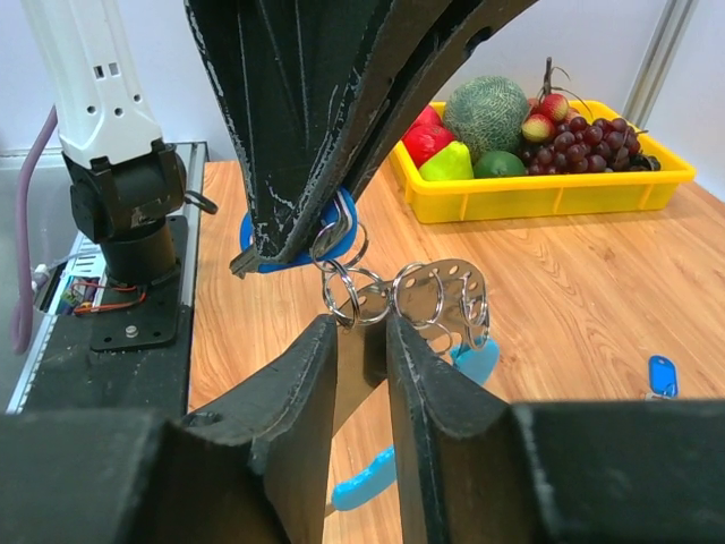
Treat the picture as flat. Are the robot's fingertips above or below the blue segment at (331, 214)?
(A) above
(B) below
(B)

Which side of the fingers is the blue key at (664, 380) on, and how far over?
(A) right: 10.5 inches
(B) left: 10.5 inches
(A)

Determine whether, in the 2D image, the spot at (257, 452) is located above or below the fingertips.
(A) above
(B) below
(B)

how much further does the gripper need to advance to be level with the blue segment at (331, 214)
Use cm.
1.4 centimeters

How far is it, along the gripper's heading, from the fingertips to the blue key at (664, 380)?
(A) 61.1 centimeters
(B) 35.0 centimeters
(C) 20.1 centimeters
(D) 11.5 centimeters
(D)

